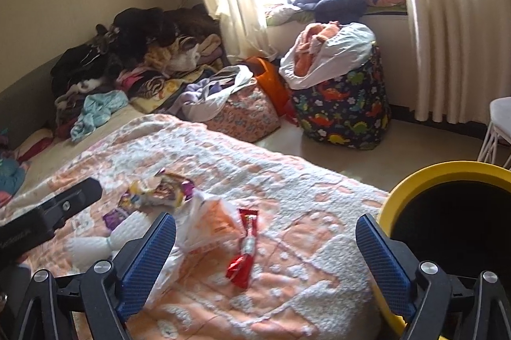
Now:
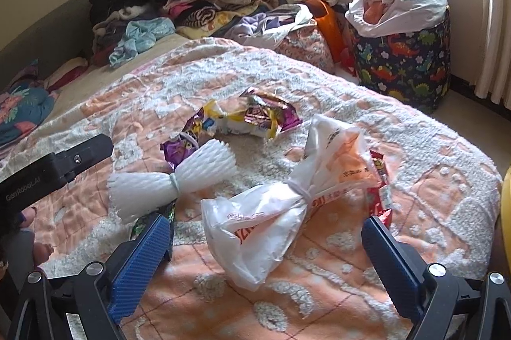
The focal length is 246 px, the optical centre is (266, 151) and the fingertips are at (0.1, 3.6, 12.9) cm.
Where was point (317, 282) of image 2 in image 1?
[195, 306]
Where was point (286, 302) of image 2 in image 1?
[175, 319]
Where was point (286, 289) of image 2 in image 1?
[174, 310]
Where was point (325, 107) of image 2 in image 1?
[223, 175]
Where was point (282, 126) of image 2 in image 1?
[185, 196]
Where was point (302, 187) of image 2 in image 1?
[180, 242]
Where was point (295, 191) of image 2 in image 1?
[176, 244]
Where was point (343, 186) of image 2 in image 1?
[215, 239]
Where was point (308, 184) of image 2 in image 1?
[184, 239]
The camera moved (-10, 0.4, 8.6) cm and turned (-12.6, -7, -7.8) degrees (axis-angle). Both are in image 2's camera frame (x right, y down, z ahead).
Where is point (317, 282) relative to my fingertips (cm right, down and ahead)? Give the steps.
Match in image 1: (195, 306)
Lens distortion: too large to triangulate
Depth ≈ 16.0 cm
Right of the camera ≈ 3.8 cm
Down from the camera ≈ 9.7 cm
From the fingertips = (right, down, depth) - fingertips = (3.8, 9.7, 16.0) - (0.1, 3.6, 12.9) = (3.7, 6.1, 3.1) cm
Between the fingers? no
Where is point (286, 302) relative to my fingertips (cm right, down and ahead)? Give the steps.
Match in image 1: (175, 319)
Lens distortion: too large to triangulate
Depth ≈ 15.1 cm
Right of the camera ≈ 1.5 cm
Down from the camera ≈ 10.8 cm
From the fingertips = (right, down, depth) - fingertips = (1.5, 10.8, 15.1) - (0.1, 3.6, 12.9) = (1.4, 7.2, 2.2) cm
Between the fingers? no
